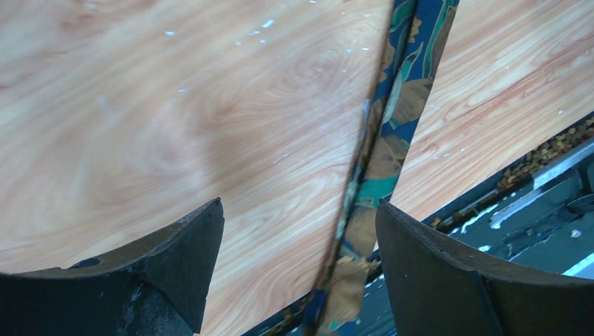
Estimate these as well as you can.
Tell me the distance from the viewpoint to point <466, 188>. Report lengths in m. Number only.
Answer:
0.285
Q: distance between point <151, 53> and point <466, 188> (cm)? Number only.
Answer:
29.0
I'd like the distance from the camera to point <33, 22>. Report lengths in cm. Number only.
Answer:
19.6
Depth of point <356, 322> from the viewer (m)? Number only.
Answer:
0.285
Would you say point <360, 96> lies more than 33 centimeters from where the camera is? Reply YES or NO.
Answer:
NO.
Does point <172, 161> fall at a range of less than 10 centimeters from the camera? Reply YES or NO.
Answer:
NO.
